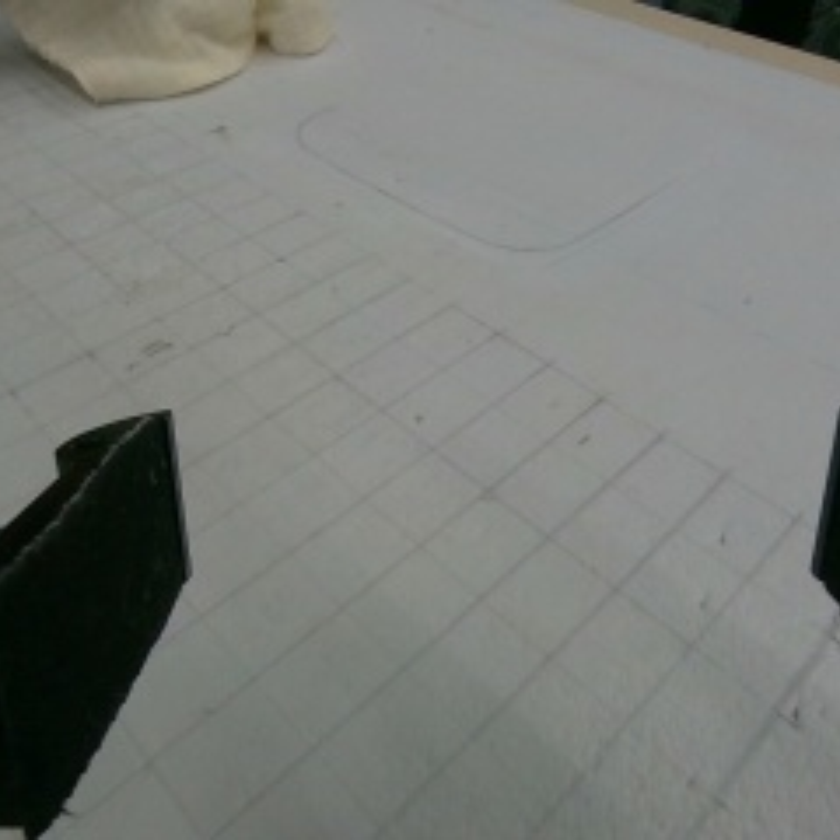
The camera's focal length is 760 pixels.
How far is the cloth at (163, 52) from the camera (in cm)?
35.5
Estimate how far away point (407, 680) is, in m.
0.154
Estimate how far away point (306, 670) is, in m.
0.156
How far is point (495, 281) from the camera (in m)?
0.251
